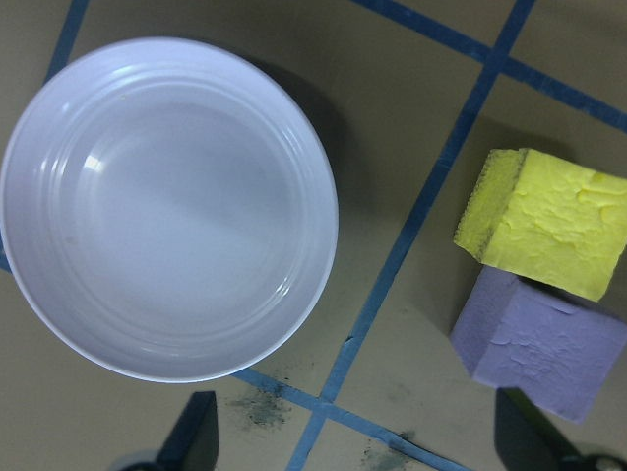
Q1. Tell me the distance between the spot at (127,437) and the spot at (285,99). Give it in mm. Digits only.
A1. 250

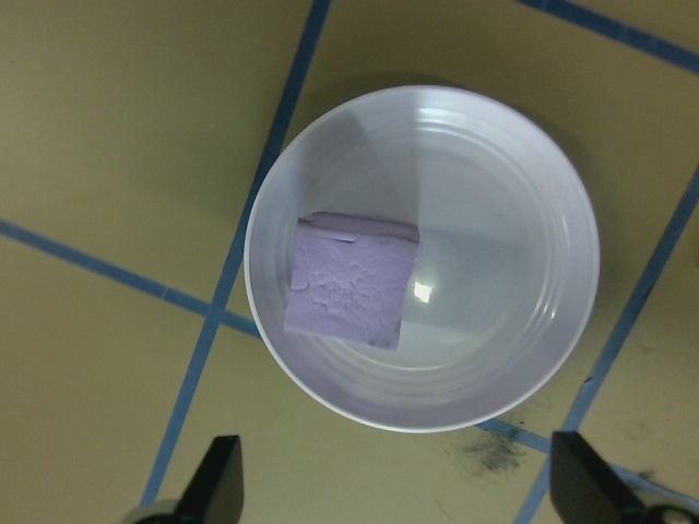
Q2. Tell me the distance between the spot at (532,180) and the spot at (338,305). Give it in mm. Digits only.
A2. 131

